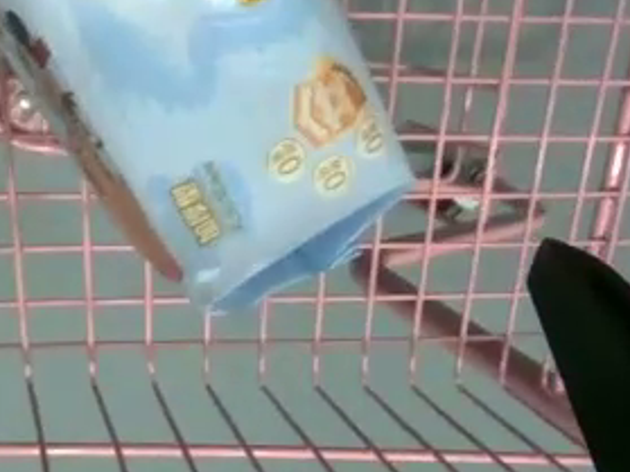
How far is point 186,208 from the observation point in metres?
0.175

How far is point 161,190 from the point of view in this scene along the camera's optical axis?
17.3 cm

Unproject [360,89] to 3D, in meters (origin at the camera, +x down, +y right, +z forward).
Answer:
(-0.034, 0.010, 0.184)

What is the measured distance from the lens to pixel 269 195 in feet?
0.593

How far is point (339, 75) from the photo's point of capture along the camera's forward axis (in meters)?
0.181

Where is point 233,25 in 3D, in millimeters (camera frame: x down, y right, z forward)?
(-46, -18, 166)

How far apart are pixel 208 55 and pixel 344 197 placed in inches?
1.97

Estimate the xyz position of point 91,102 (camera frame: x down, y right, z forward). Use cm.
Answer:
(-3.0, -5.1, 16.5)

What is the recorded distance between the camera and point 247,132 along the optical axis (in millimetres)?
174

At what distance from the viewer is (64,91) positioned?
6.54 inches

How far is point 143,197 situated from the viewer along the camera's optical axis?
17.3 centimetres

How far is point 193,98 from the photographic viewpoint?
16.8cm

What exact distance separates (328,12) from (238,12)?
0.073 feet

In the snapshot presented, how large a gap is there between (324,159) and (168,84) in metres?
0.042

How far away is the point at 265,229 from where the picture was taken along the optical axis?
0.182 m
